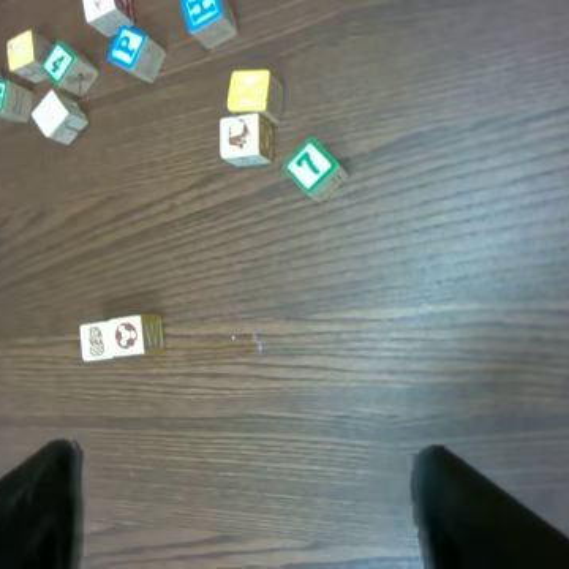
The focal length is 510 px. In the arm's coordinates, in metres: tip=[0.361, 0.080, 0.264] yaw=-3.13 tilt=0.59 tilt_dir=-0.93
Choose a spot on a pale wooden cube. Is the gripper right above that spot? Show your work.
Pale wooden cube: pixel (244, 131)
Spot straight below the gripper: (408, 348)
Error right in the image ~ -0.111 m
Error up in the image ~ 0.152 m
Image right, in the arm's axes = (cos(yaw), sin(yaw)) = (cos(-3.13), sin(-3.13)) = (-1.000, -0.012)
Image up, in the arm's axes = (-sin(yaw), cos(yaw)) = (0.012, -1.000)
Move = error right * image right + error up * image up = -0.111 * (-1.000, -0.012) + 0.152 * (0.012, -1.000) = (0.113, -0.151) m
New position = tip + move = (0.361, 0.080) + (0.113, -0.151) = (0.474, -0.071) m
Length of the move = sqrt(0.113**2 + (-0.151)**2) = 0.189 m
Lined up (within 0.02 m)? 0.189 >= 0.02, so no
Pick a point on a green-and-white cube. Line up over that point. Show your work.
Green-and-white cube: pixel (71, 71)
Spot straight below the gripper: (408, 348)
Error right in the image ~ -0.276 m
Error up in the image ~ 0.226 m
Image right, in the arm's axes = (cos(yaw), sin(yaw)) = (cos(-3.13), sin(-3.13)) = (-1.000, -0.012)
Image up, in the arm's axes = (-sin(yaw), cos(yaw)) = (0.012, -1.000)
Move = error right * image right + error up * image up = -0.276 * (-1.000, -0.012) + 0.226 * (0.012, -1.000) = (0.279, -0.223) m
New position = tip + move = (0.361, 0.080) + (0.279, -0.223) = (0.640, -0.143) m
Length of the move = sqrt(0.279**2 + (-0.223)**2) = 0.357 m
Already lined up (within 0.02 m)? 0.357 >= 0.02, so no
